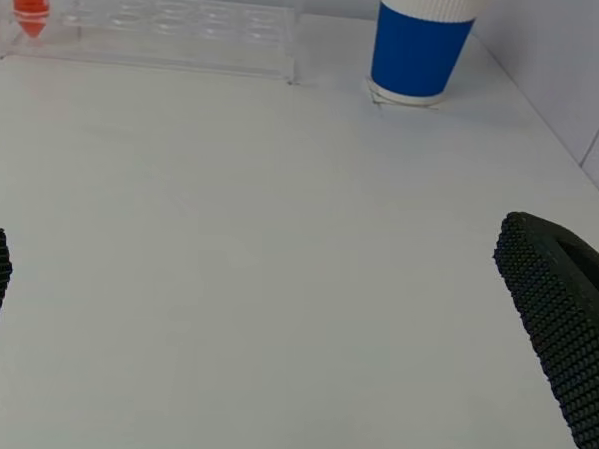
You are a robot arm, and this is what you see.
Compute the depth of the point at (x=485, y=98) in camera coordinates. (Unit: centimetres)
56 cm.
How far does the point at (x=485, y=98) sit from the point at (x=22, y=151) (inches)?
15 in.
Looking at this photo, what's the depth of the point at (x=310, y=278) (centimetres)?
34 cm.
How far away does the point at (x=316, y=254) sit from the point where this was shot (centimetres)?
35 cm.
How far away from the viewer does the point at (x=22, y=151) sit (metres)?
0.39 m.
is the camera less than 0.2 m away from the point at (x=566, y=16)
No.
